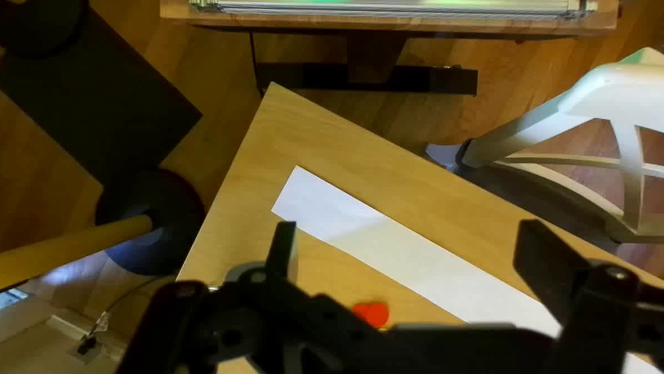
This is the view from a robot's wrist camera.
### Can you tell how far the spot at (577, 60) is from the camera (m)? Answer in JSON.
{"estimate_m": 1.3}

### Distance of the spot at (18, 6) from the lens (m)? Answer in JSON.
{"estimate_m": 1.3}

### What distance separates the spot at (156, 88) from the camera (m)? Answer in JSON.
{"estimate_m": 1.4}

### Is the spot at (70, 121) nearer the camera than the spot at (270, 298) is? Answer in JSON.
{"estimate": false}

